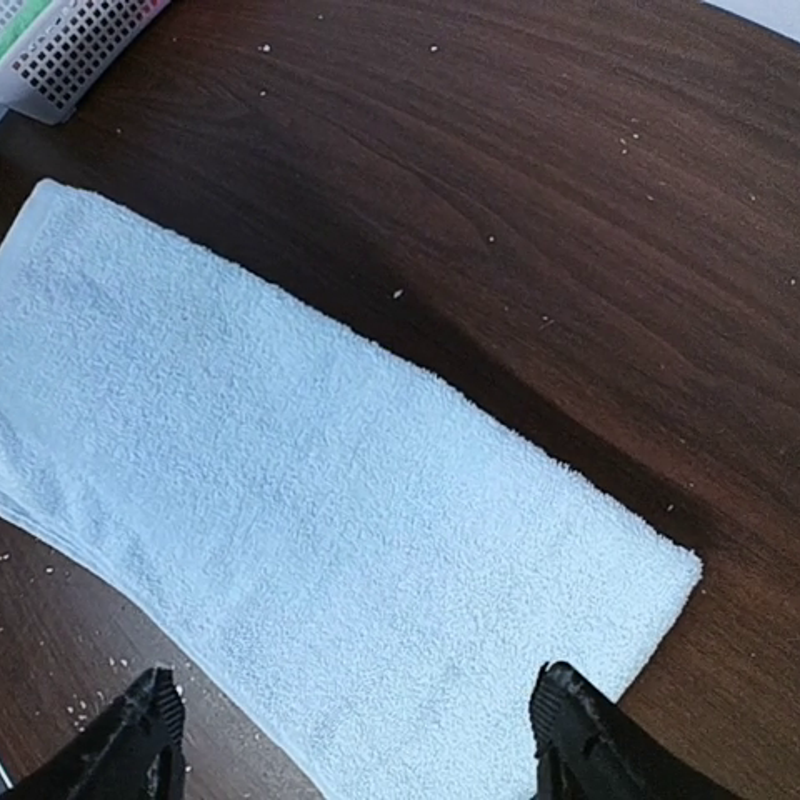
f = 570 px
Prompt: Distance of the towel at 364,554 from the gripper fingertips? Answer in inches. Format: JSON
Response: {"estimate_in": 5.5}

